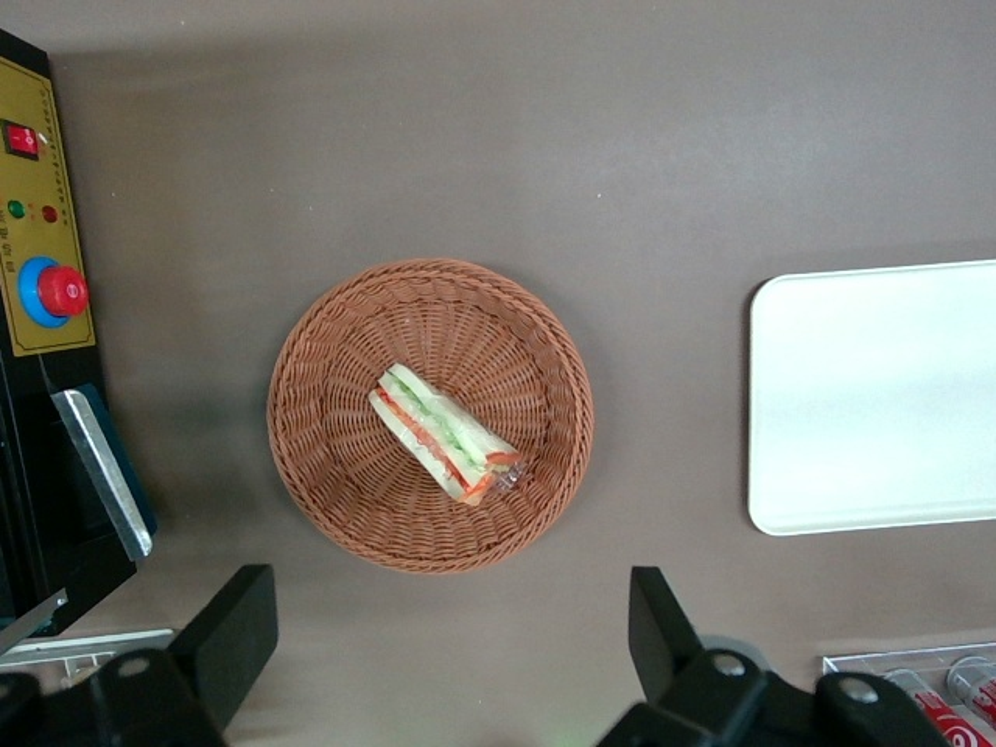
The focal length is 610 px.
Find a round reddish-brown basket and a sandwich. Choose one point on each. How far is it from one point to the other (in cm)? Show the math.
Round reddish-brown basket: pixel (312, 467), depth ≈ 57.3 cm
Sandwich: pixel (444, 433), depth ≈ 50.5 cm
Offset in the image plane ≈ 13.8 cm
Depth offset = 57.3 - 50.5 = 6.8 cm
Straight-line distance = √(offset in the image plane² + depth offset²) = √(13.8² + 6.8²) = 15.4 cm
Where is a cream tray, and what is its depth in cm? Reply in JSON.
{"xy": [870, 397], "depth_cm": 59.7}
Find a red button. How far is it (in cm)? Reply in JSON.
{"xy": [47, 288], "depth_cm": 48.7}
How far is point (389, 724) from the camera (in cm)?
66.6
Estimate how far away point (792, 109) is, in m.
0.546
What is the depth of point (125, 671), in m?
0.102
